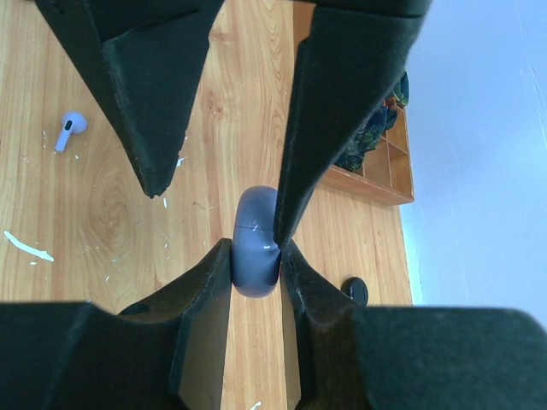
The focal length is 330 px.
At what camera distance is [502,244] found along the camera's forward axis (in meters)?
0.554

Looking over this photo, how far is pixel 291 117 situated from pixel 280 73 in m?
0.397

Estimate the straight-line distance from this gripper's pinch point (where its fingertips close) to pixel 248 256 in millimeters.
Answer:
23

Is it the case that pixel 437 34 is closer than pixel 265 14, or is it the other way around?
pixel 265 14

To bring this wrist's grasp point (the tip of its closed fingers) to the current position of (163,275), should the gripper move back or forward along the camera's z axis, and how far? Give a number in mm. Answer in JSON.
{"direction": "forward", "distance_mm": 136}

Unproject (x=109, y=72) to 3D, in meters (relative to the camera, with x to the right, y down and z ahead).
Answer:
(-0.047, -0.038, 0.096)

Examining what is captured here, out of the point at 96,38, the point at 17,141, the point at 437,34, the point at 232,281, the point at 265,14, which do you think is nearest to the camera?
the point at 96,38

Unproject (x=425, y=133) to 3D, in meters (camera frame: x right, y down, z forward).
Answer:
(0.304, -0.136, 0.652)

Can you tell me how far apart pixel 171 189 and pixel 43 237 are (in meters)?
0.108

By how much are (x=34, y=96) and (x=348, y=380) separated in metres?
0.286

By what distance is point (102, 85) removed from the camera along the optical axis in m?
0.102

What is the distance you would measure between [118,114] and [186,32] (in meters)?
0.034

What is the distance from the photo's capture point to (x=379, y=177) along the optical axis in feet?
1.769

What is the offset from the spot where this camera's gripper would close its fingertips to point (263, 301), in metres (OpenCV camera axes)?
(-0.001, 0.087, 0.213)

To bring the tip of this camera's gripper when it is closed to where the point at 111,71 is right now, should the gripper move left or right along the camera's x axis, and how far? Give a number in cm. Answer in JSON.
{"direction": "left", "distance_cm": 4.0}

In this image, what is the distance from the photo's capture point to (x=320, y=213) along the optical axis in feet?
1.519

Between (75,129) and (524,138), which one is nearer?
(75,129)

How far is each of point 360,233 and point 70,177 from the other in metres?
0.411

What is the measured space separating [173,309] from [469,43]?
72.8 centimetres

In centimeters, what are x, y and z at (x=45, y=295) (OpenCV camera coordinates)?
(-15.3, 6.3, 22.4)

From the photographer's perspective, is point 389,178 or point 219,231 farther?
point 389,178

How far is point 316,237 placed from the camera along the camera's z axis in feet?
1.464

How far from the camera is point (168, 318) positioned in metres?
0.063

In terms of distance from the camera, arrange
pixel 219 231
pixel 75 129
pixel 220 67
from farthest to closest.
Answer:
1. pixel 220 67
2. pixel 219 231
3. pixel 75 129

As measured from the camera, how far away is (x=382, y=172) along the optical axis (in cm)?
53.7

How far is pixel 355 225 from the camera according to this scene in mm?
524

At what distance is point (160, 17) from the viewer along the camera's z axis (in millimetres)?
91
